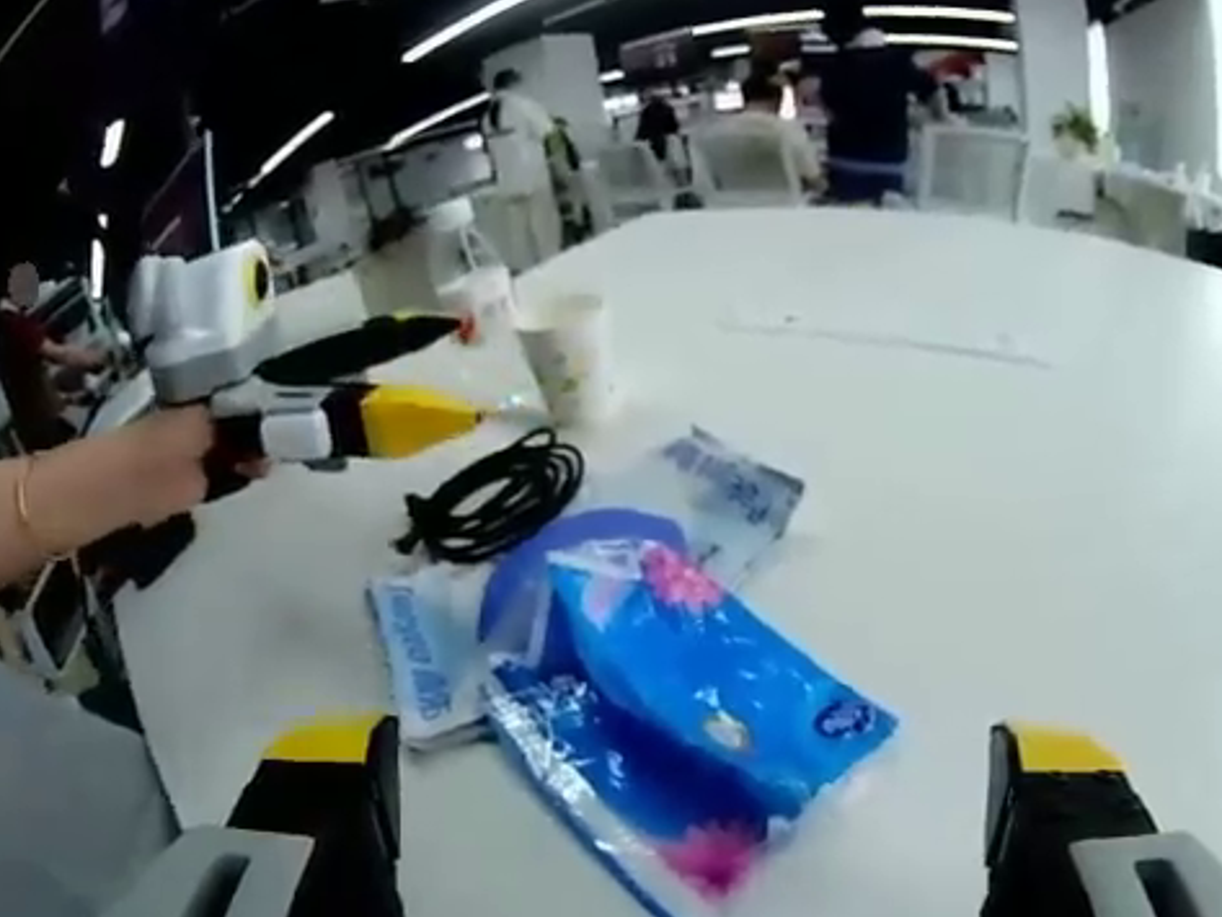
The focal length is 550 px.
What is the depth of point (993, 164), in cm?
148.5
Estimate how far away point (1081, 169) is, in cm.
205.5
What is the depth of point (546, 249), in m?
3.347
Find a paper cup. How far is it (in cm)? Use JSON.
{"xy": [561, 334], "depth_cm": 34.2}
